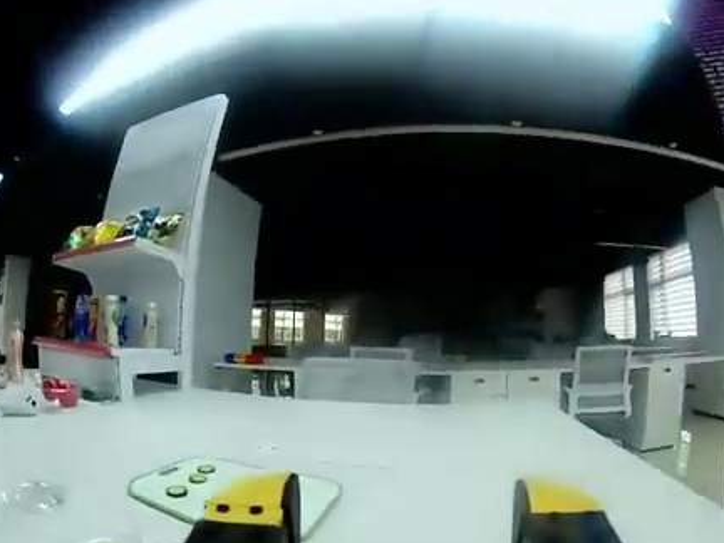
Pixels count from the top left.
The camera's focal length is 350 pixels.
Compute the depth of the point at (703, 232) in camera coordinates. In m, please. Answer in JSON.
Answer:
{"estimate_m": 2.65}
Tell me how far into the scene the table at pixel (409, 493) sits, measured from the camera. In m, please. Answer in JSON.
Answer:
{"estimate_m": 0.41}
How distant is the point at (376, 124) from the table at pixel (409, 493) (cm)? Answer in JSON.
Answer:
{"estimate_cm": 303}
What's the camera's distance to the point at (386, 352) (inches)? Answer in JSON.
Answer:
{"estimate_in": 93}
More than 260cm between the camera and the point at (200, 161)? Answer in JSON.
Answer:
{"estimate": false}
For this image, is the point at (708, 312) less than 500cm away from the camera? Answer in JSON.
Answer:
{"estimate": true}
